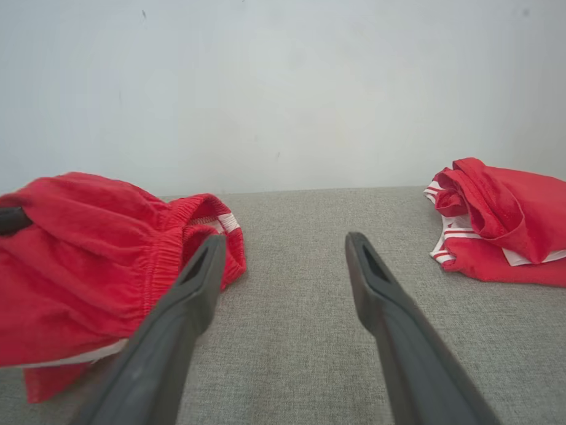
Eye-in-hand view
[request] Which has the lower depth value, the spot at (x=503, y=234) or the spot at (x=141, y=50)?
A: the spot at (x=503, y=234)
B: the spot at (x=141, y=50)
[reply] A
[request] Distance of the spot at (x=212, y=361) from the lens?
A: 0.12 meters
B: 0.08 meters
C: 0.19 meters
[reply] C
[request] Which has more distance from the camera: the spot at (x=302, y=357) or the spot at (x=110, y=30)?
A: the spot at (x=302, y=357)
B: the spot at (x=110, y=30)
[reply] B
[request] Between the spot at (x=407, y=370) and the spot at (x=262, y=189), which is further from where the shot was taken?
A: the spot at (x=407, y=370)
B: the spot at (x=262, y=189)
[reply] B
